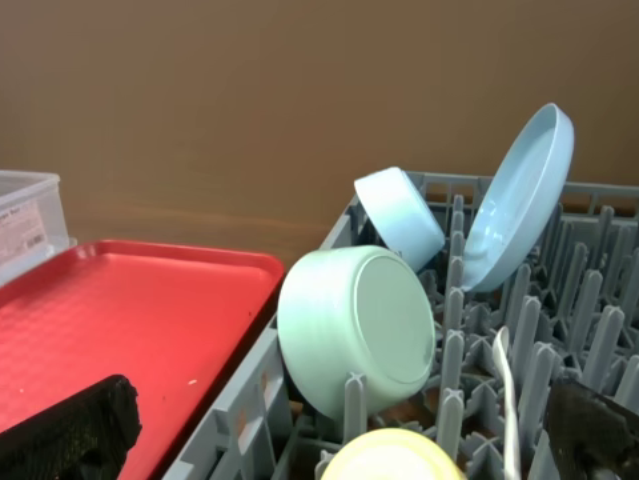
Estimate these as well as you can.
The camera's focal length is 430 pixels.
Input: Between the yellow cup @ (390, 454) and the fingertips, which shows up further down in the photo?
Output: In the photo, the yellow cup @ (390, 454) appears further down.
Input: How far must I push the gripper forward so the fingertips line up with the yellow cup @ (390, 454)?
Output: Around 0.047 metres forward.
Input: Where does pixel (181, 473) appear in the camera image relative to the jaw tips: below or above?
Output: Pixel (181, 473) appears below the jaw tips in the camera image.
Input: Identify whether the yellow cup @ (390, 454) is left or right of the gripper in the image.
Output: Right, no doubt.
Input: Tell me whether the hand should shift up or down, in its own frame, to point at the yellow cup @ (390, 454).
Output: It's down in the gripper's frame.
